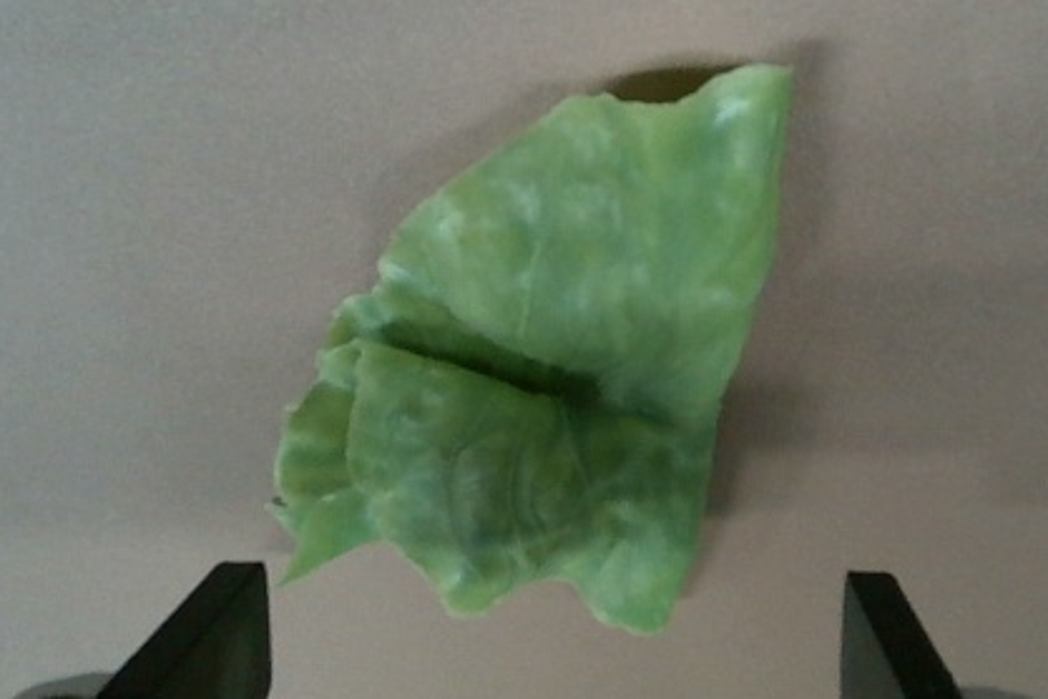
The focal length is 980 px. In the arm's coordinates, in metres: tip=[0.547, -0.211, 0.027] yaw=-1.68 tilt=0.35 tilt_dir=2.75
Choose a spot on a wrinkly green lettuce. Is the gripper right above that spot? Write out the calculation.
Wrinkly green lettuce: pixel (549, 368)
Going straight down, the gripper lands at: (571, 551)
Gap right in the picture: about -0.003 m
Gap up in the picture: about 0.036 m
Picture right, in the arm's axes = (cos(yaw), sin(yaw)) = (cos(-1.68), sin(-1.68)) = (-0.109, -0.994)
Picture up, in the arm's axes = (-sin(yaw), cos(yaw)) = (0.994, -0.109)
Move = gap right * picture right + gap up * picture up = -0.003 * (-0.109, -0.994) + 0.036 * (0.994, -0.109) = (0.036, -0.001) m
New position = tip + move = (0.547, -0.211) + (0.036, -0.001) = (0.583, -0.212) m
Length of the move = sqrt(0.036^2 + (-0.001)^2) = 0.036 m
Lined up (within 0.02 m)? 0.036 >= 0.02, so no
